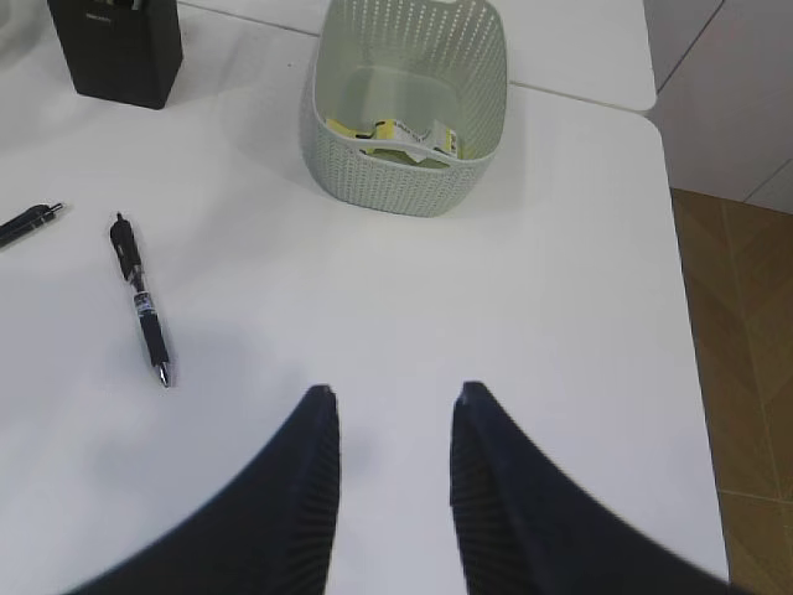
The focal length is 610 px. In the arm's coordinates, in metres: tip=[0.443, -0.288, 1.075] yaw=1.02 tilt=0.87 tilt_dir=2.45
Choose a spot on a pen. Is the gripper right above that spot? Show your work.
Pen: at (122, 236)
Where the gripper would land: (304, 512)
Offset right in the picture ≈ -0.144 m
Offset up in the picture ≈ 0.193 m
Picture right, in the arm's axes = (cos(yaw), sin(yaw)) = (cos(1.02), sin(1.02)) = (0.523, 0.852)
Picture up, in the arm's axes = (-sin(yaw), cos(yaw)) = (-0.852, 0.523)
Move = offset right × picture right + offset up × picture up = -0.144 × (0.523, 0.852) + 0.193 × (-0.852, 0.523) = (-0.240, -0.022) m
Target = tip + move = (0.443, -0.288) + (-0.240, -0.022) = (0.203, -0.310) m
Length of the move = √((-0.240)² + (-0.022)²) = 0.241 m
Lined up (within 0.02 m)? 0.241 ≥ 0.02, so no
